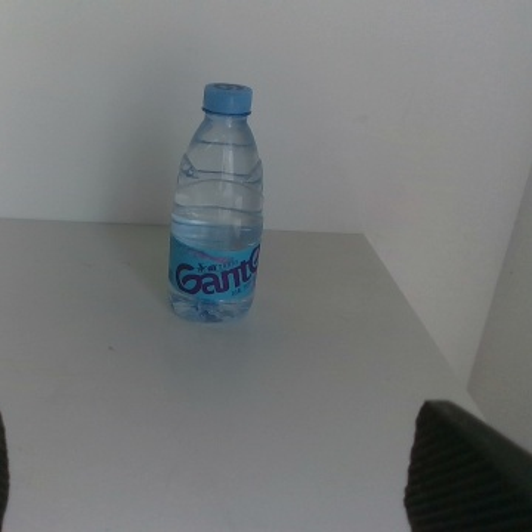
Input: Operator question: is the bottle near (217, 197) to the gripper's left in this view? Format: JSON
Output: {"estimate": false}
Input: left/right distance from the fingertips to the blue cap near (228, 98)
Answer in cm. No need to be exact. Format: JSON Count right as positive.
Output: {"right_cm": 3}
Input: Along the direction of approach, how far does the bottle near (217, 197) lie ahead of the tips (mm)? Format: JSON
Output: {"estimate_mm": 357}
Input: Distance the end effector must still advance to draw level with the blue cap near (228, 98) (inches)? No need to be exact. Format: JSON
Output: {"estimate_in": 15}
